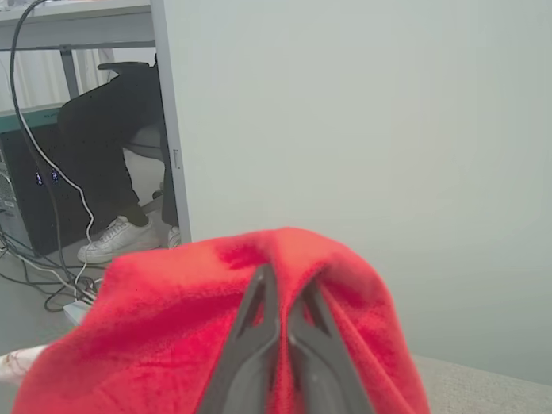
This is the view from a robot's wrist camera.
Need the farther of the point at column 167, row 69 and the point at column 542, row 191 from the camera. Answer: The point at column 167, row 69.
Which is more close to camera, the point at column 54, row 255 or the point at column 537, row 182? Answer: The point at column 537, row 182.
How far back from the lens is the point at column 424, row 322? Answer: Roughly 0.662 m.
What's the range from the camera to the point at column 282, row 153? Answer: Roughly 0.668 m.
